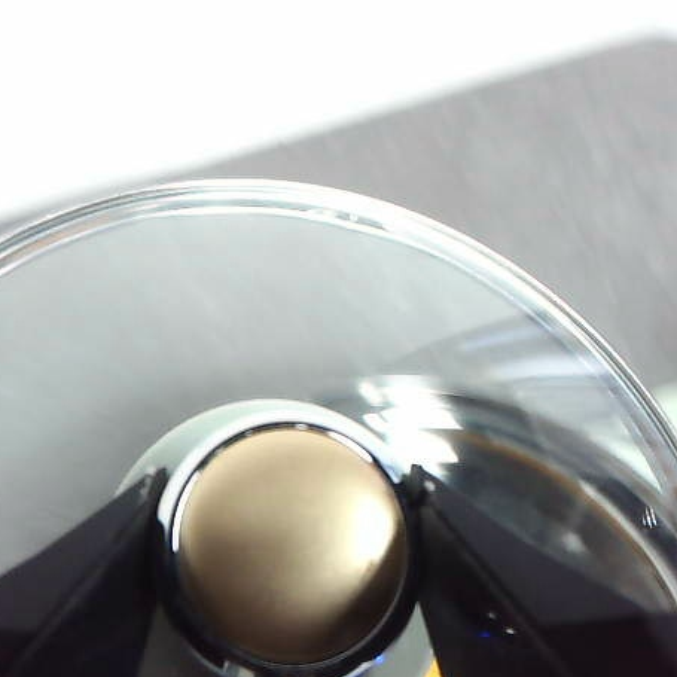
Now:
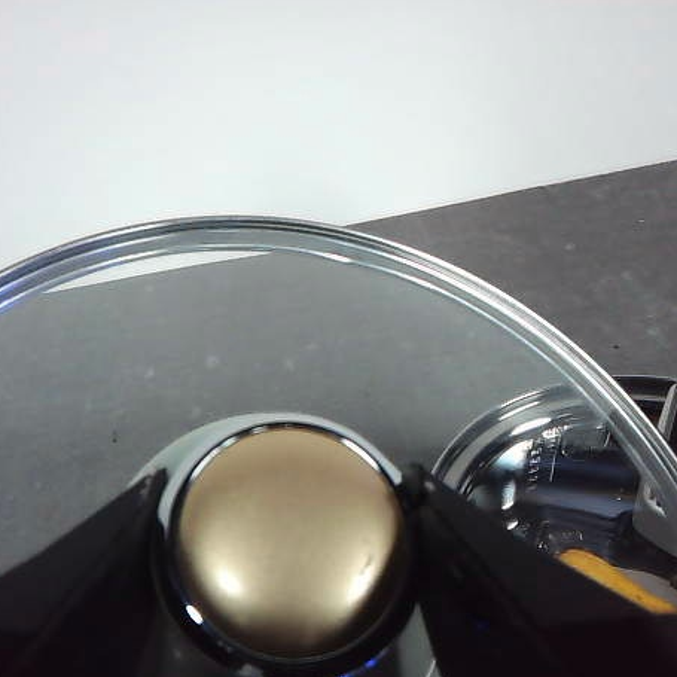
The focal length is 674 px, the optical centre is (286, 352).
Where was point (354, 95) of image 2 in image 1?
[28, 27]
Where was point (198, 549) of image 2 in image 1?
moved
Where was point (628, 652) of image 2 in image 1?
on the gripper
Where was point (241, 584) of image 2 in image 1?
moved
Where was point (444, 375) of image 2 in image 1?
[184, 369]
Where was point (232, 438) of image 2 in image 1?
moved
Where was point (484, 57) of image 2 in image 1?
out of view
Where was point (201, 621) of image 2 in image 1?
moved
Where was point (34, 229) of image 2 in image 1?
out of view
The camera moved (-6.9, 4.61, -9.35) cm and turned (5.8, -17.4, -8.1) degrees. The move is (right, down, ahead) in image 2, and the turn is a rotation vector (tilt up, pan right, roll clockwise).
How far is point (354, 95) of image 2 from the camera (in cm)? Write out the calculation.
In image 1: (28, 27)
Lens distortion: small
With the camera's turn undone = (28, 27) rotated by (-5.8, 17.4, 8.1) degrees = (288, 107)
Parallax in x = 288 − 354 = -66 px
Pixels from centre = 288 − 286 = 2 px
Depth = (focal length × move right − pixels from centre × move ahead) ÷ parallax = (674 × (-6.9) − 2 × (-9.35)) ÷ (-66) = (-4650.6 − (-18.7)) ÷ (-66) = -4631.9 ÷ (-66) = 70.2 cm
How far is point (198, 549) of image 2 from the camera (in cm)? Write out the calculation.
In image 1: it moved, so can't triangulate
Estimated depth ≈ 10.8 cm
